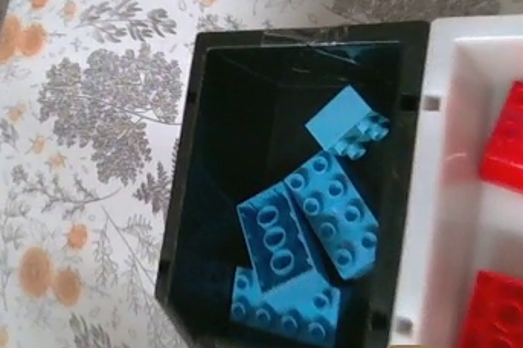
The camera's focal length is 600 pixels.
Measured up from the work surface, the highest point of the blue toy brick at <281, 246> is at 0.046 metres.
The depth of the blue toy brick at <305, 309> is 0.315 metres.
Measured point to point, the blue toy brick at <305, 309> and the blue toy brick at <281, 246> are 0.036 metres apart.
